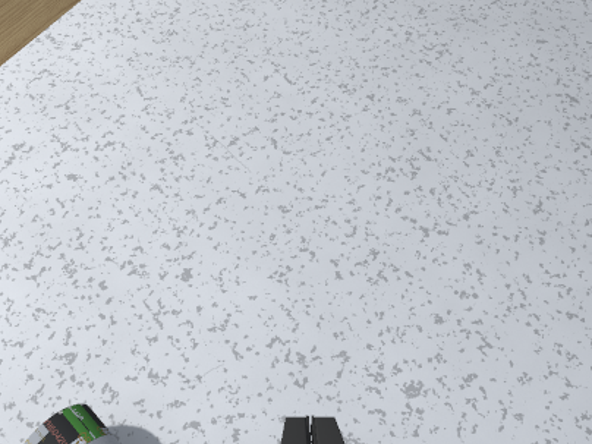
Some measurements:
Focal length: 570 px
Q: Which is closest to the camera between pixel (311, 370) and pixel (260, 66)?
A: Pixel (311, 370).
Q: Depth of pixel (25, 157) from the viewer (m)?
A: Around 0.344 m.
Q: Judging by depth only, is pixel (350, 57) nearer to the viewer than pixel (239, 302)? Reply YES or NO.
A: NO.
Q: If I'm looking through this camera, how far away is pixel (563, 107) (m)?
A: Around 0.381 m.
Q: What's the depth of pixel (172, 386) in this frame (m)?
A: Around 0.265 m.
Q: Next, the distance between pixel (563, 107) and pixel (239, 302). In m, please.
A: Around 0.254 m.
